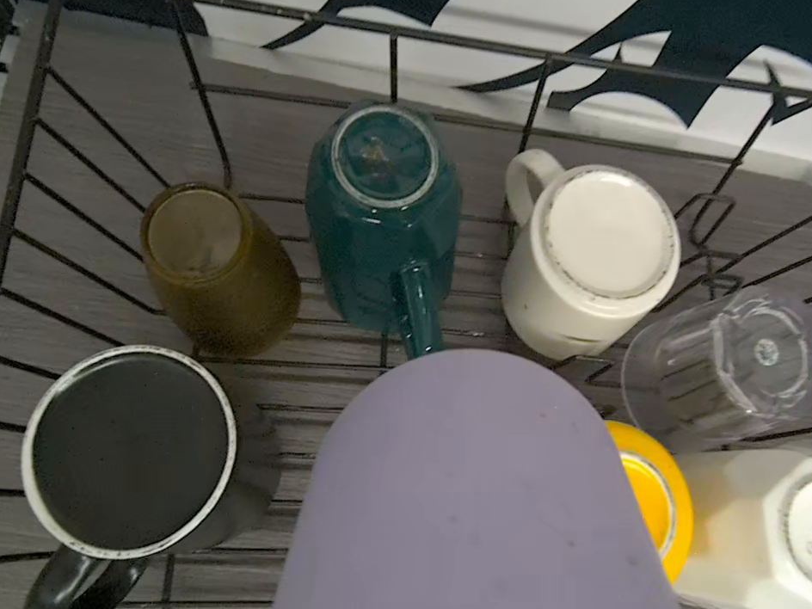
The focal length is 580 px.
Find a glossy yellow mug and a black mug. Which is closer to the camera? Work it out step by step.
Glossy yellow mug: at (215, 257), depth ≈ 27.0 cm
Black mug: at (152, 472), depth ≈ 22.8 cm
Comparison: 22.8 < 27.0
Closer: black mug
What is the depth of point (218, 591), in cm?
32.2
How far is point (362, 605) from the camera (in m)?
0.08
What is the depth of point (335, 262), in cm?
28.4
